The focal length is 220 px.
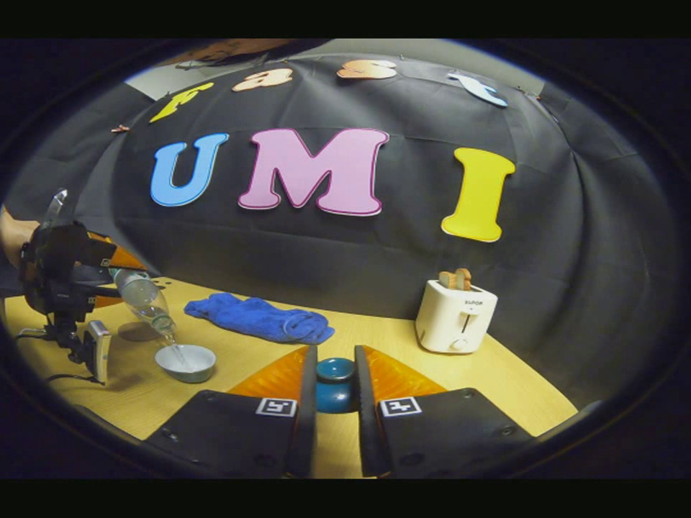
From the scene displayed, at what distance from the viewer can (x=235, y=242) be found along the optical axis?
582 millimetres

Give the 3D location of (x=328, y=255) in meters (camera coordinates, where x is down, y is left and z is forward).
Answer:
(-0.012, 0.043, 0.565)

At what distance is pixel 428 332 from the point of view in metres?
0.40

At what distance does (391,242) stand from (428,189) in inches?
7.39

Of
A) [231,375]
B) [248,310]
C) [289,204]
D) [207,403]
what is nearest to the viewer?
[207,403]

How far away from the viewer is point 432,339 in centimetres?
38.6

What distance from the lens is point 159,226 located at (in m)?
0.59

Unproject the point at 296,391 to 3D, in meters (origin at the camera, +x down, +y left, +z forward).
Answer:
(0.065, 0.021, 0.076)

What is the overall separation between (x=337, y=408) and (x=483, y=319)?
15.16 inches

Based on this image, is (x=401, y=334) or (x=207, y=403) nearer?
(x=207, y=403)

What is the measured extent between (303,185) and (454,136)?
18.20 inches

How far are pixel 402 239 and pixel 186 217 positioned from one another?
692mm

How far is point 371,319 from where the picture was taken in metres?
0.56

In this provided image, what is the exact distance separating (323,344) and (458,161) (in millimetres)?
608

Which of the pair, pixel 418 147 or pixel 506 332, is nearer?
pixel 418 147

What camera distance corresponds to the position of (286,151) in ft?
1.65

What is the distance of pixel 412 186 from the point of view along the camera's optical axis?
501 mm

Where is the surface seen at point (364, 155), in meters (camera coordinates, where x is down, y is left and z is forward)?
(-0.303, -0.052, 0.492)

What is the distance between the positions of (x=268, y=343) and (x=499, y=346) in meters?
0.56

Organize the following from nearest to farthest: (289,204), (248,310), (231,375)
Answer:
1. (231,375)
2. (248,310)
3. (289,204)

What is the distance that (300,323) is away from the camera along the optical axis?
421 mm

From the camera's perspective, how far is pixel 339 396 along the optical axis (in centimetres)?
9.4
